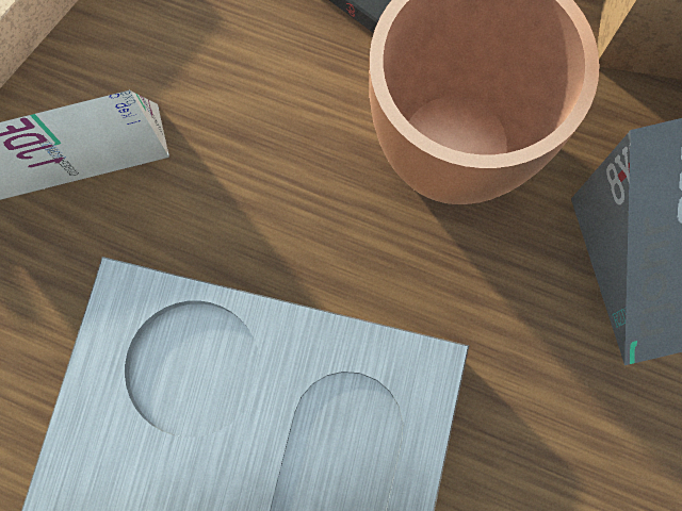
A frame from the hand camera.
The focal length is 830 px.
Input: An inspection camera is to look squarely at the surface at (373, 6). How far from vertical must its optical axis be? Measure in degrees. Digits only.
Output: 0
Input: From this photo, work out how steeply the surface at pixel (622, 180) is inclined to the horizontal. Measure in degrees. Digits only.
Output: 90
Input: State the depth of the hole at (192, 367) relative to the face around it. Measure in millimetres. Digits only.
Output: 5
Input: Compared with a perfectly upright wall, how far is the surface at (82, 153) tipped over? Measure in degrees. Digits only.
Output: 0
